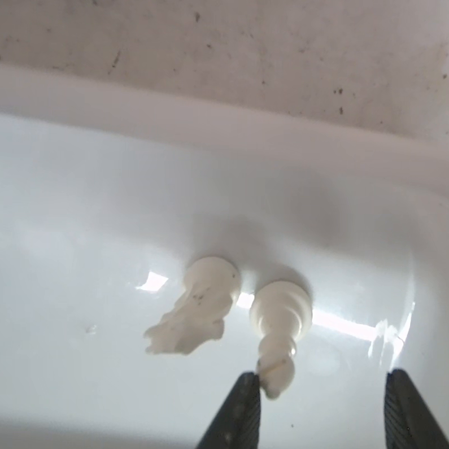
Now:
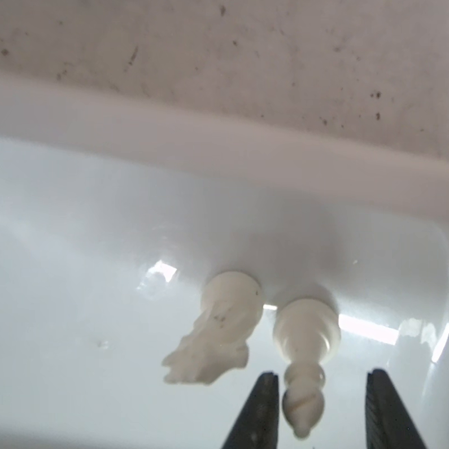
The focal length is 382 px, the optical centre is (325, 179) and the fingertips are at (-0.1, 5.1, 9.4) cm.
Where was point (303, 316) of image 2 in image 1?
[276, 296]
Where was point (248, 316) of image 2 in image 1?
[225, 295]
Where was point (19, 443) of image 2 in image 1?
[11, 430]
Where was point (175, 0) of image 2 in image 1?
[154, 8]
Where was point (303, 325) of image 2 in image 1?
[277, 304]
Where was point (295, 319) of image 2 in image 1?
[269, 300]
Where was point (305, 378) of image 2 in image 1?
[277, 347]
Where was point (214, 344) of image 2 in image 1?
[192, 319]
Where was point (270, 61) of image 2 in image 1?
[242, 62]
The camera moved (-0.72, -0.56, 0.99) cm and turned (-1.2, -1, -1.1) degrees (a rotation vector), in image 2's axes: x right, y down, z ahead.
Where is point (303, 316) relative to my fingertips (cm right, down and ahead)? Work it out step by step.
Match in image 1: (276, 296)
Lens distortion: small
Without the rotation = (276, 296) rotated by (1.2, 1, 1.1) degrees = (281, 286)
Parallax in y = 286 - 316 = -30 px
Pixels from centre = 286 - 179 = 107 px
Depth = (focal length * move down - pixels from centre * move ahead) / parallax = (382 * (-0.56) - 107 * 0.99) / (-30) = (-213.92 - 105.93) / (-30) = -319.85 / (-30) = 10.7 cm
Right of the camera ~ -0.6 cm
Down from the camera ~ 3.6 cm
From the fingertips = (right, down, depth) - fingertips = (-0.6, 3.6, 10.7) - (-0.1, 5.1, 9.4) = (-0.5, -1.5, 1.3) cm
Would the fingertips close on that exact spot? no
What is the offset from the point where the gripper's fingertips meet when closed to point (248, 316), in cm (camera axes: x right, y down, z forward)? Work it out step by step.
Match in image 1: (225, 295)
Lens distortion: small
Without the rotation = (225, 295) rotated by (1.2, 1, 1.1) degrees = (231, 284)
Parallax in y = 284 - 316 = -32 px
Pixels from centre = 284 - 179 = 105 px
Depth = (focal length * move down - pixels from centre * move ahead) / parallax = (382 * (-0.56) - 105 * 0.99) / (-32) = (-213.92 - 103.95) / (-32) = -317.87 / (-32) = 9.9 cm
Right of the camera ~ -2.0 cm
Down from the camera ~ 3.3 cm
From the fingertips = (right, down, depth) - fingertips = (-2.0, 3.3, 9.9) - (-0.1, 5.1, 9.4) = (-1.9, -1.8, 0.5) cm
Would the fingertips close on that exact spot? maybe
